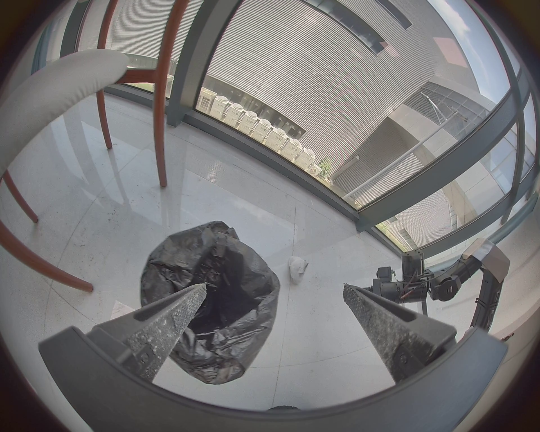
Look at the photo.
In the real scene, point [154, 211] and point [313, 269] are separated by 0.697m, point to point.
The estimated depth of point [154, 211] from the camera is 0.410m.
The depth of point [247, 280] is 0.258m.
